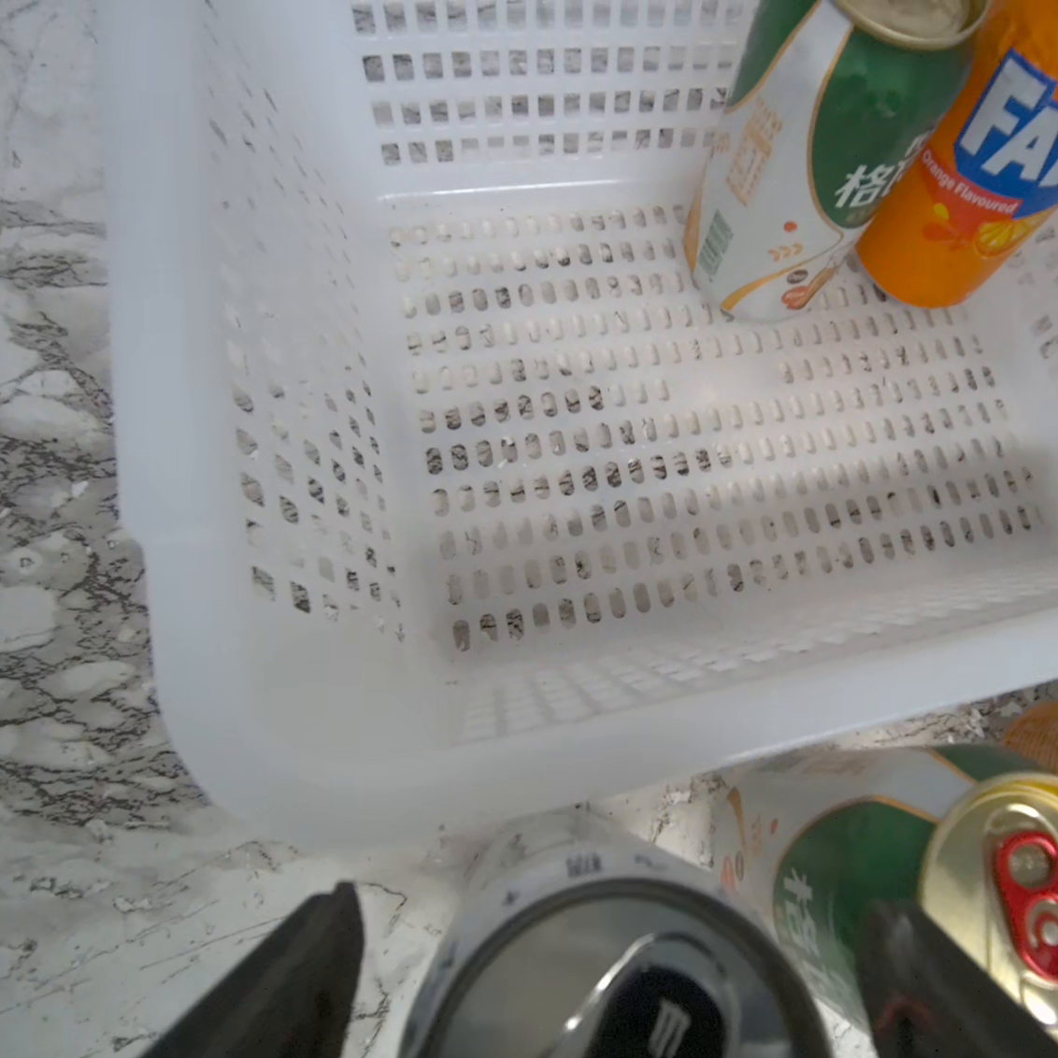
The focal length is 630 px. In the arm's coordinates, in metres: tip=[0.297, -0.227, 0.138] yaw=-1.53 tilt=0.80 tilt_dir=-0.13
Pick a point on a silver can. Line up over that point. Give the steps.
Silver can: pixel (613, 998)
Going straight down, the gripper lands at: (607, 928)
Gap right in the picture ≈ -0.003 m
Gap up in the picture ≈ -0.004 m
Picture right, in the arm's axes = (cos(yaw), sin(yaw)) = (cos(-1.53), sin(-1.53)) = (0.041, -0.999)
Picture up, in the arm's axes = (-sin(yaw), cos(yaw)) = (0.999, 0.041)
Move = gap right × picture right + gap up × picture up = -0.003 × (0.041, -0.999) + (-0.004) × (0.999, 0.041) = (-0.004, 0.003) m
Goal = tip + move = (0.297, -0.227) + (-0.004, 0.003) = (0.293, -0.224) m
Distance to move = √((-0.004)² + 0.003²) = 0.005 m
Lined up already (within 0.02 m)? 0.005 < 0.02, so yes
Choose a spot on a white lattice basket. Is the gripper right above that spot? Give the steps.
White lattice basket: pixel (557, 539)
Going straight down, the gripper lands at: (607, 928)
Gap right in the picture ≈ 0.001 m
Gap up in the picture ≈ 0.101 m
Picture right, in the arm's axes = (cos(yaw), sin(yaw)) = (cos(-1.53), sin(-1.53)) = (0.041, -0.999)
Picture up, in the arm's axes = (-sin(yaw), cos(yaw)) = (0.999, 0.041)
Move = gap right × picture right + gap up × picture up = 0.001 × (0.041, -0.999) + 0.101 × (0.999, 0.041) = (0.101, 0.003) m
Goal = tip + move = (0.297, -0.227) + (0.101, 0.003) = (0.398, -0.224) m
Distance to move = √(0.101² + 0.003²) = 0.101 m
Lined up (within 0.02 m)? 0.101 ≥ 0.02, so no
